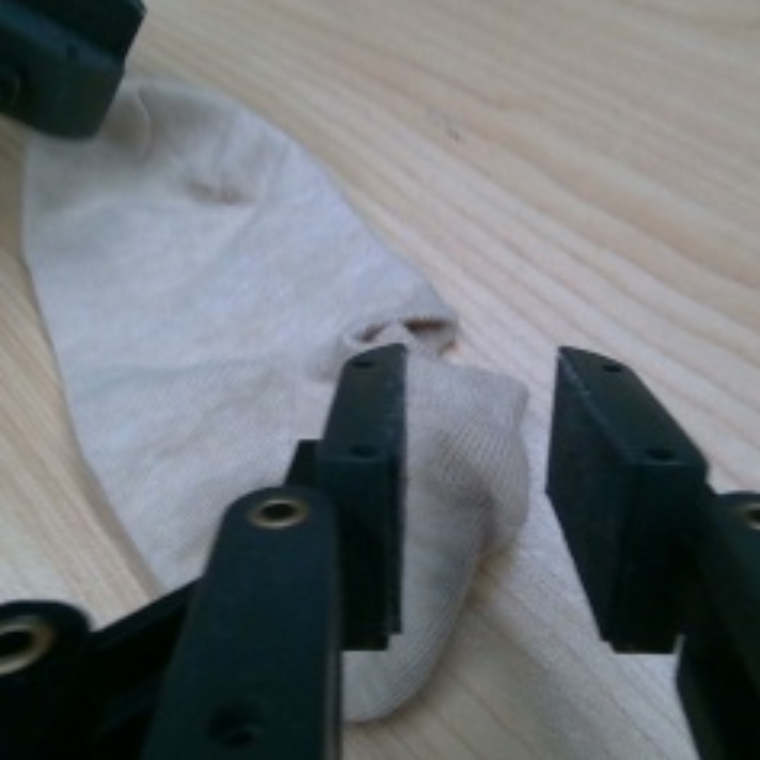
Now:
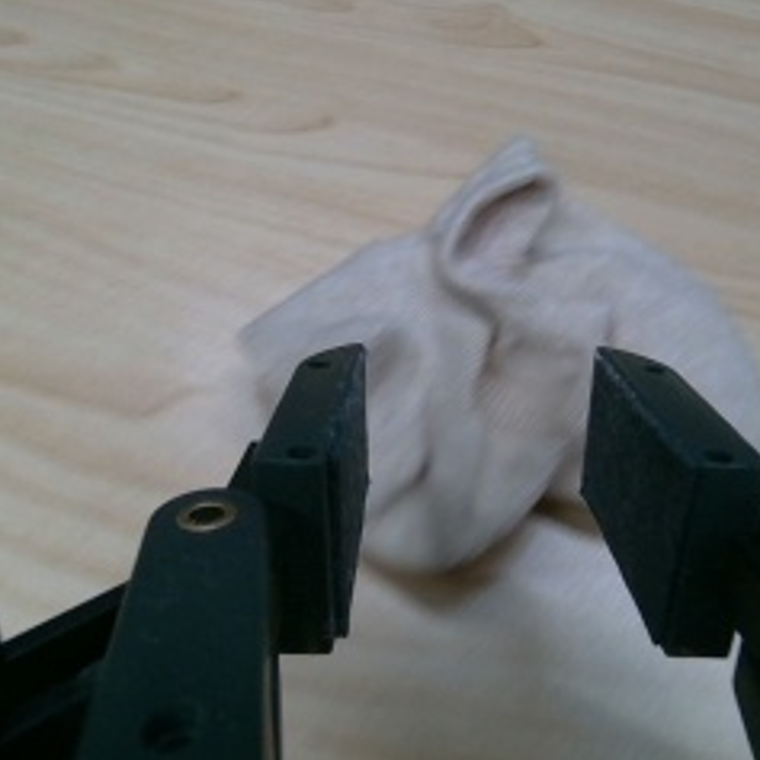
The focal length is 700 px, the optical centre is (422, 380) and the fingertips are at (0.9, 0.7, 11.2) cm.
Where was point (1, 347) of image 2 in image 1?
[730, 251]
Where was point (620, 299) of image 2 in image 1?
out of view
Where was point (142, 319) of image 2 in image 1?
out of view
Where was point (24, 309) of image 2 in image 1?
[743, 223]
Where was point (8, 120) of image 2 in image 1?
[685, 59]
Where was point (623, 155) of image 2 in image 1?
out of view
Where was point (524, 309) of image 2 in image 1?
out of view
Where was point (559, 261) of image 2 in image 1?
out of view
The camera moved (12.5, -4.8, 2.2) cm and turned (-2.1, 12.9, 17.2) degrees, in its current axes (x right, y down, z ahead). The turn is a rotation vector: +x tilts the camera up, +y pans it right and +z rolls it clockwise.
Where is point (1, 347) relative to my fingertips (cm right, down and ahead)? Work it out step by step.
In image 1: (730, 251)
Lens distortion: small
Corrected for the turn = (730, 251) rotated by (2.1, -12.9, -17.2) degrees = (509, 175)
Parallax in x = 509 - 1 = 508 px
Pixels from centre = 509 - 422 = 87 px
Depth = (focal length × move right - pixels from centre × move ahead) / parallax = (700 × 12.5 - 87 × 2.2) / 508 = (8750 - 191.4) / 508 = 8558.6 / 508 = 16.8 cm
Right of the camera = (x - centre x) × depth / focal length = (1 - 422) × 16.8 / 700 = -10.1 cm
Down from the camera = (y - centre y) × depth / focal length = (347 - 380) × 16.8 / 700 = -0.8 cm
Offset = (right, down, depth) - fingertips = (-10.1, -0.8, 16.8) - (0.9, 0.7, 11.2) = (-11.0, -1.5, 5.6) cm
Would the fingertips close on that exact spot? no
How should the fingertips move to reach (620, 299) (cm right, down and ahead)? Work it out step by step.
In image 1: out of view, so can't triangulate
Depth by eye ≈ 16.4 cm
Right of the camera = (x - centre x) × depth / focal length = (620 - 422) × 16.4 / 700 = 4.6 cm
Down from the camera = (y - centre y) × depth / focal length = (299 - 380) × 16.4 / 700 = -1.9 cm
Offset = (right, down, depth) - fingertips = (4.6, -1.9, 16.4) - (0.9, 0.7, 11.2) = (3.7, -2.6, 5.2) cm
Would the fingertips close on that exact spot? no
